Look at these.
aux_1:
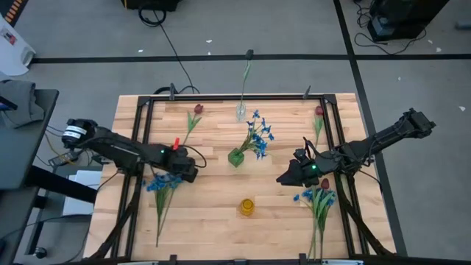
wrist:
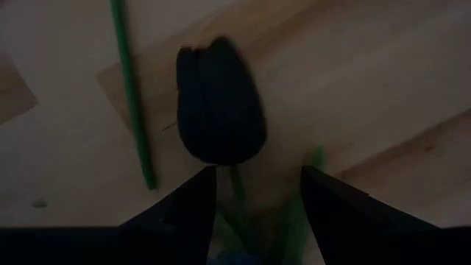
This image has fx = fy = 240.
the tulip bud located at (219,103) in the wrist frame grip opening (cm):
4
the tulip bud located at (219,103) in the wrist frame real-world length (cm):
6
